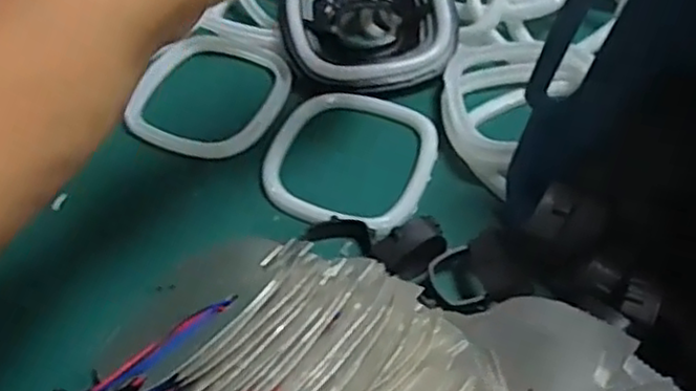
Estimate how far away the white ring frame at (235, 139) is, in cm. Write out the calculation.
Endpoints: (130, 98), (288, 98)
Real size ≈ 12.7 cm
Size in the image = 288 - 130 = 158 px
Focal length ≈ 720 px
Distance = focal length · real size / size in the image = 720 · 12.7 / 158 = 57.9 cm
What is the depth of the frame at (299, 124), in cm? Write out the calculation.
Endpoints: (262, 163), (434, 163)
Real size ≈ 12.6 cm
Size in the image = 434 - 262 = 172 px
Distance = focal length · real size / size in the image = 720 · 12.6 / 172 = 52.7 cm
